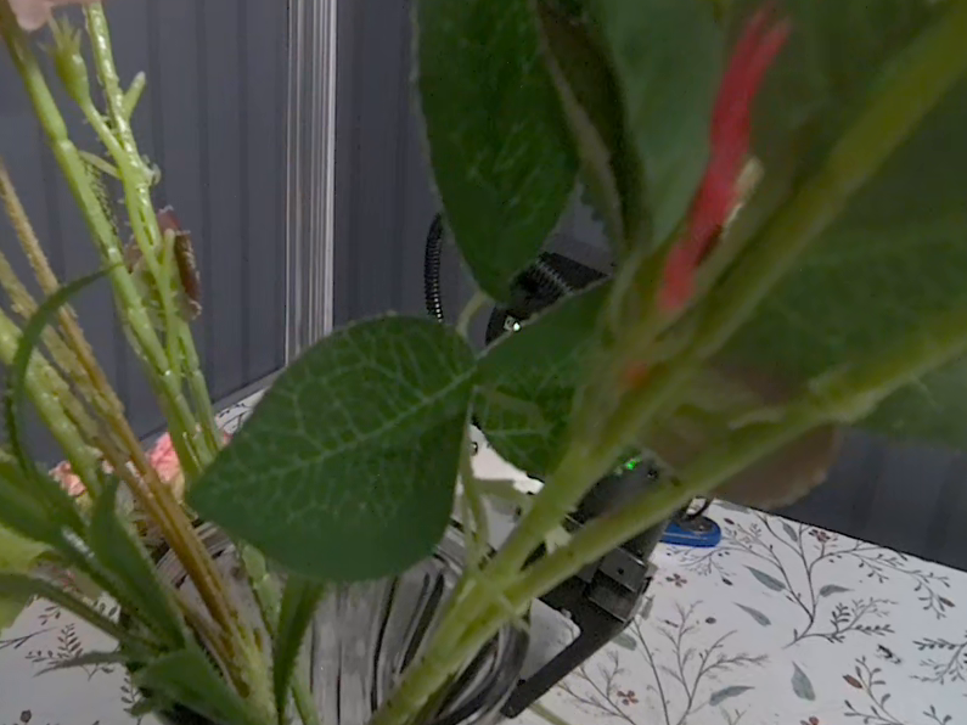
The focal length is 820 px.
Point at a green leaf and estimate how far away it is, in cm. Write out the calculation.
Position in the image: (335, 472)
Edge pixels: (277, 564), (456, 335)
Size in pixels = √((456 - 277)² + (564 - 335)²) = 291 px
Real size ≈ 3.6 cm
Depth = focal length × real size / size in pixels = 820 × 3.6 / 291 = 10.1 cm
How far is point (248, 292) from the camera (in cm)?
85.2
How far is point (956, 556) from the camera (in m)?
0.667
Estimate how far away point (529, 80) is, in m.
0.090
